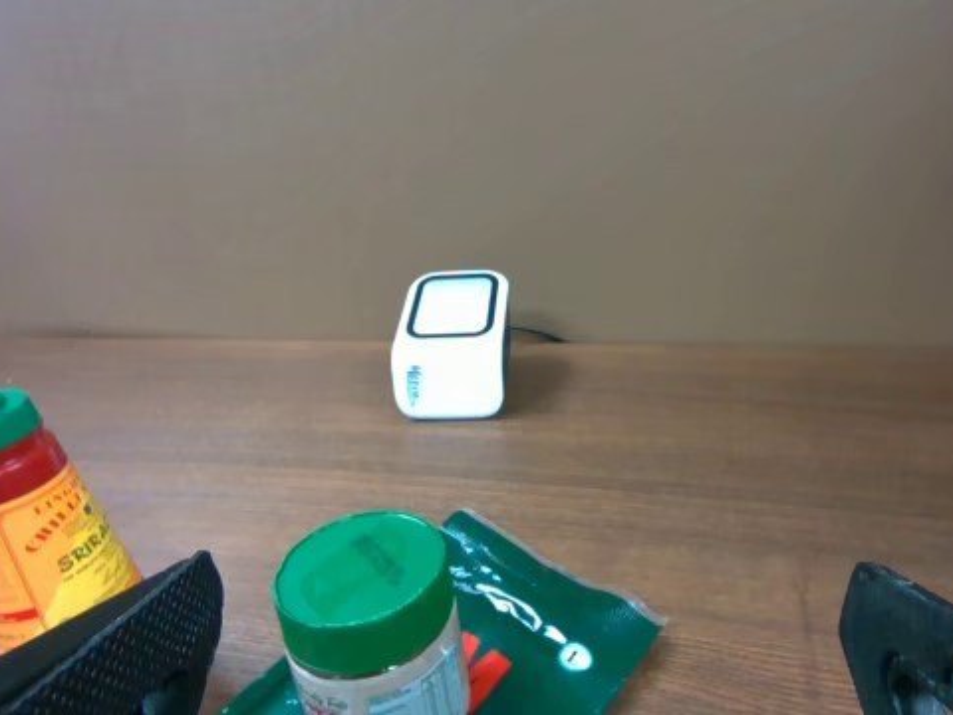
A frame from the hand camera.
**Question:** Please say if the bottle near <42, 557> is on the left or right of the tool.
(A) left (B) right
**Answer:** (A)

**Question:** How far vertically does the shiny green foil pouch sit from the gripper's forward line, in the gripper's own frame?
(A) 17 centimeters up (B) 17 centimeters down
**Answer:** (B)

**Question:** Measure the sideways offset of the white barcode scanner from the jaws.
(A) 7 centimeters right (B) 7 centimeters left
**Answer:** (B)

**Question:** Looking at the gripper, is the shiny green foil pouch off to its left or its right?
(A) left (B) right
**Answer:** (B)

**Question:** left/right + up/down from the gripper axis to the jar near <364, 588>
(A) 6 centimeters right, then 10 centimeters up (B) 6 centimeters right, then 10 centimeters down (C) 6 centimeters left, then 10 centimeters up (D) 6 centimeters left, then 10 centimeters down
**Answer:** (D)

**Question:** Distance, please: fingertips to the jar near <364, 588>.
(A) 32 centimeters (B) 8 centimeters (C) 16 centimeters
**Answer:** (C)

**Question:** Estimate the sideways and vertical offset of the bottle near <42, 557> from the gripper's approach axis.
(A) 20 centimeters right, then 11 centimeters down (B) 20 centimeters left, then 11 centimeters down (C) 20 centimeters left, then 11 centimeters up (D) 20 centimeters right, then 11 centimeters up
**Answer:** (B)

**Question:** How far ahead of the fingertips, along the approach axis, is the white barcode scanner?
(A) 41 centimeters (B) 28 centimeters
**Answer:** (A)

